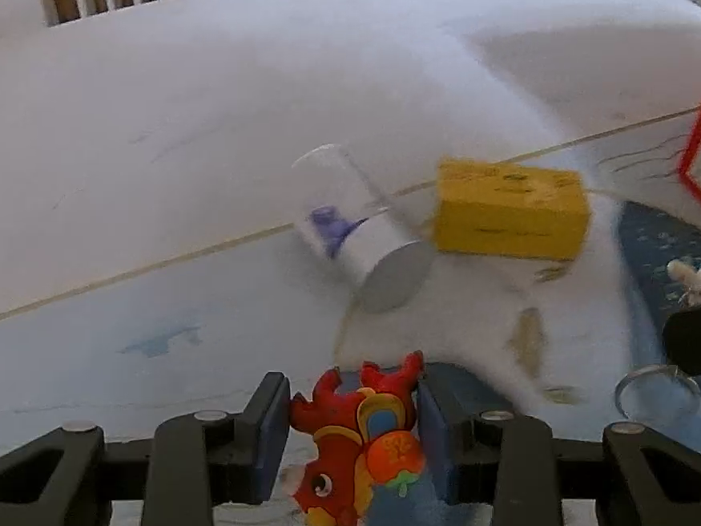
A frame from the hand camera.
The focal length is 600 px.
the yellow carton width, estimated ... 4 centimetres
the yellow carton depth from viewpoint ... 25 centimetres
